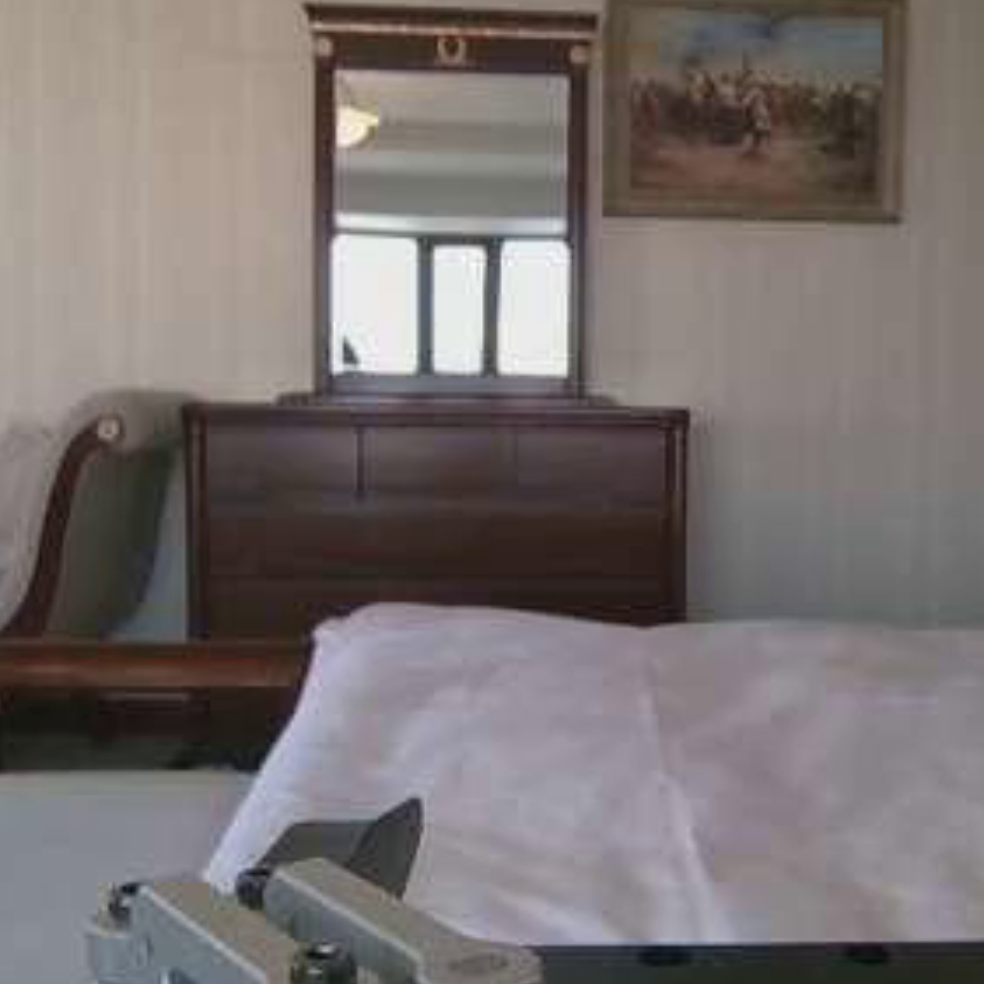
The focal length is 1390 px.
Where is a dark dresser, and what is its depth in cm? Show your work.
Pixel: (327, 506)
Edge pixels: (190, 516), (684, 516)
Apparent size = 684 - 190 = 494 px
Real size ≈ 111.6 cm
Distance = focal length × real size / apparent size = 1390 × 111.6 / 494 = 314.0 cm
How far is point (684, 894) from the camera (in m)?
0.76
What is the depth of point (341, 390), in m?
3.54
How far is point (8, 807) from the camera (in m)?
1.47
